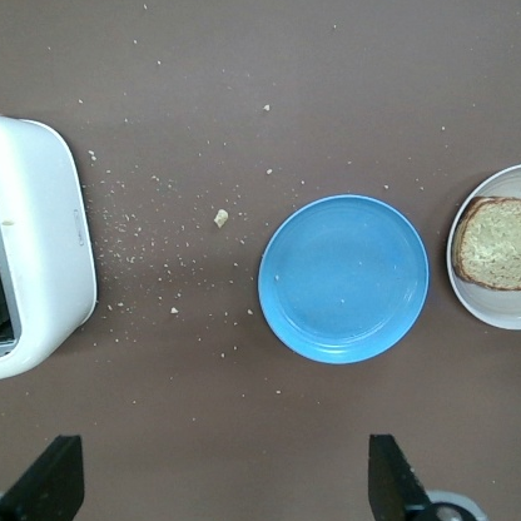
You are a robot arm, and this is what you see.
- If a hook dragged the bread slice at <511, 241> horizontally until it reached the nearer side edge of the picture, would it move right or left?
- Right.
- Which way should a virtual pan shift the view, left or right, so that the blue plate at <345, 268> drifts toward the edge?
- Left.
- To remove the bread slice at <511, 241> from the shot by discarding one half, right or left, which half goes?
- Right.
